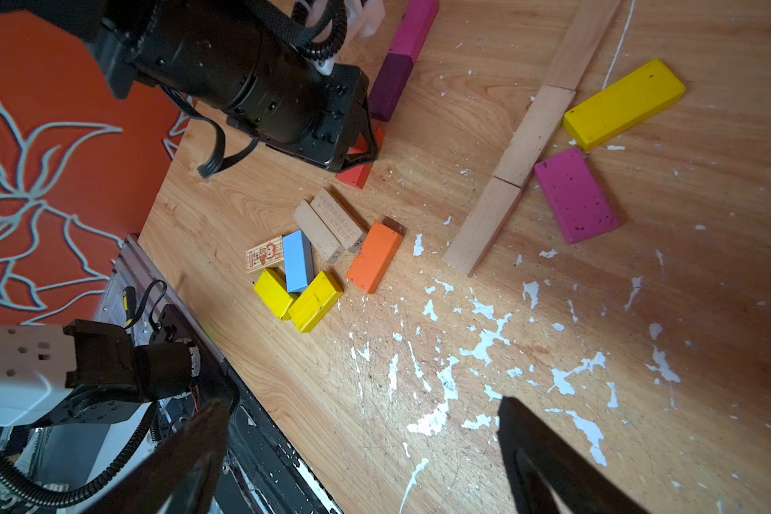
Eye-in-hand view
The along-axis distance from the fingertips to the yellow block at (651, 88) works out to 158 mm.
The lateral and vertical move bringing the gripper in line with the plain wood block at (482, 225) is 93 mm to the right and 2 mm up.
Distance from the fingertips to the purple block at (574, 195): 204 mm.
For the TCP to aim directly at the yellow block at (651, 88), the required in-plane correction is 193 mm to the right and 93 mm up.
